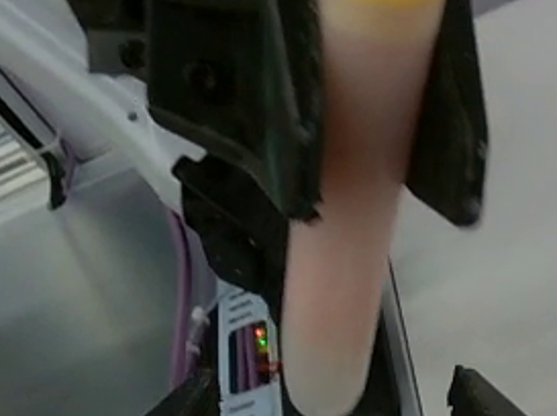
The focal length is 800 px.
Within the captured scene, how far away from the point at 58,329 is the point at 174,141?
28.3 centimetres

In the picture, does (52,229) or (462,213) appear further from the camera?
(52,229)

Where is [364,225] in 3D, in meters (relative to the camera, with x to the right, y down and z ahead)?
(0.012, 0.003, 0.110)

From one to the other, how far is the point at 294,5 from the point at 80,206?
0.671 m

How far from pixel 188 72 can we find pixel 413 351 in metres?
0.347

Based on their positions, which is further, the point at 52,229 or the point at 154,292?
the point at 52,229

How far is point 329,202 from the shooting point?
0.110 m

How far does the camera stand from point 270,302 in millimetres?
467

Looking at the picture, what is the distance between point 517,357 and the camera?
429 millimetres

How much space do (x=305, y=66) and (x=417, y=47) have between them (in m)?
0.014

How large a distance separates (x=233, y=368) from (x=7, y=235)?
0.346 metres

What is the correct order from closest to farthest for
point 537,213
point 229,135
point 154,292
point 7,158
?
point 229,135 → point 537,213 → point 154,292 → point 7,158

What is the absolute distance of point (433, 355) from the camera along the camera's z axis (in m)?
0.456

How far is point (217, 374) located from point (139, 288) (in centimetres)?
13.2

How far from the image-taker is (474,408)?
0.399 ft

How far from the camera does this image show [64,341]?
2.056 feet

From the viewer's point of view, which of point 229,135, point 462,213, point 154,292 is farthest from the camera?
point 154,292

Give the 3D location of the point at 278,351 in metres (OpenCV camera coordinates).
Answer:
(0.000, 0.093, 0.513)

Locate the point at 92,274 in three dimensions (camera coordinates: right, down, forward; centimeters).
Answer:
(-15.2, 5.6, 67.0)

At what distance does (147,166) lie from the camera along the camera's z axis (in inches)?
16.98

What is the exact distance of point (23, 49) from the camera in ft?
1.459

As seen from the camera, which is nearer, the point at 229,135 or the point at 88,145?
the point at 229,135

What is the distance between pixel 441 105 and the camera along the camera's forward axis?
0.099 meters
